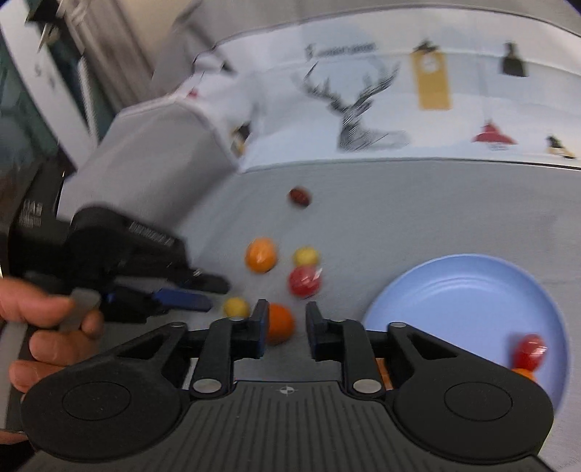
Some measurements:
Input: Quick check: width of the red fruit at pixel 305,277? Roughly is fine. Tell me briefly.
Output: Best guess: 0.03 metres.
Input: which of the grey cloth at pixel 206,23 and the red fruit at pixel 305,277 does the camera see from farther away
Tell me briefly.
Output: The grey cloth is deeper.
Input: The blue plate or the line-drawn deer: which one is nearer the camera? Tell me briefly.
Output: Pretty sure it's the blue plate.
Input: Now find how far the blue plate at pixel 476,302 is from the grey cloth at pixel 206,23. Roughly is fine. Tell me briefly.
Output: Straight line: 0.66 metres.
